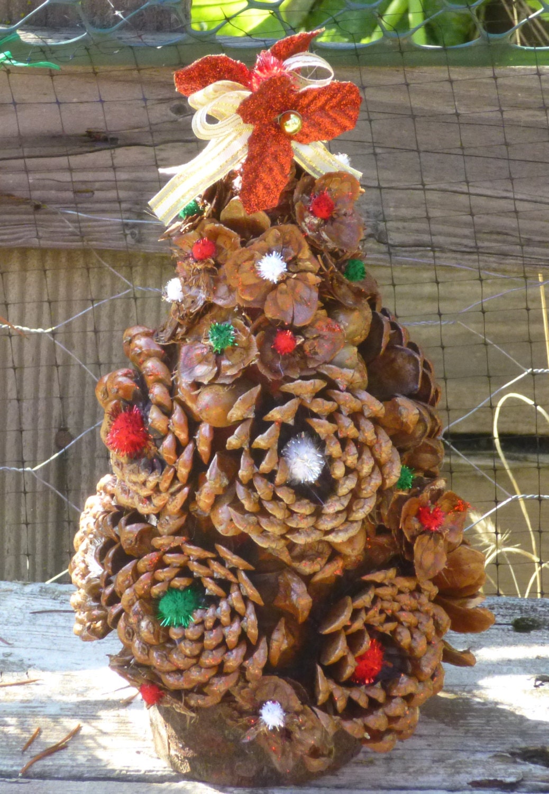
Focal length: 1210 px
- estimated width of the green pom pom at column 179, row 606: 1.8cm
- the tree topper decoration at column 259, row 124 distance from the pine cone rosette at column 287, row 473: 12.1cm
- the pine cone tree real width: 12.0cm
